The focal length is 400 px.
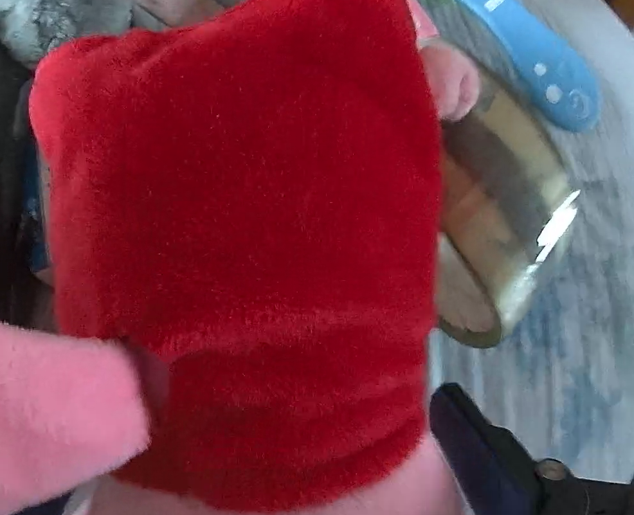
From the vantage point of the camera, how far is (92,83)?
60mm

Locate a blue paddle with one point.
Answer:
(508,11)

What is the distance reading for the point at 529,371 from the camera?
0.473ft

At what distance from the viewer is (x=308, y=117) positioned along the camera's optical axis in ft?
0.196

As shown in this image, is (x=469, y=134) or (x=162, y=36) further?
(x=469, y=134)

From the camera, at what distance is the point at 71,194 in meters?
0.057

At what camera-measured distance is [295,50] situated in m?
0.060

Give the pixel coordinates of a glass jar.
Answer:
(508, 217)

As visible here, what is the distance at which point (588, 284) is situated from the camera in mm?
163

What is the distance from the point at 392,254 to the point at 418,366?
23mm

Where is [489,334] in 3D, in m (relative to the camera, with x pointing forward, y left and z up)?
(0.106, -0.050, -0.022)

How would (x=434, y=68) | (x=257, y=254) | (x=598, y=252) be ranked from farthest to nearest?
1. (x=598, y=252)
2. (x=434, y=68)
3. (x=257, y=254)

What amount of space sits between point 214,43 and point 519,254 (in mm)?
90

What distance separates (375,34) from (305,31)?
14 millimetres

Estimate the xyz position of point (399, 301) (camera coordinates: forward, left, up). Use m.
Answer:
(0.067, -0.014, -0.007)

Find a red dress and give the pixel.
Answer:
(238,243)

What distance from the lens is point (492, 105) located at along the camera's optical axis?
0.324 ft

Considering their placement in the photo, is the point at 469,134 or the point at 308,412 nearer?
the point at 308,412

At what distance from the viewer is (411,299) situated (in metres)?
0.070
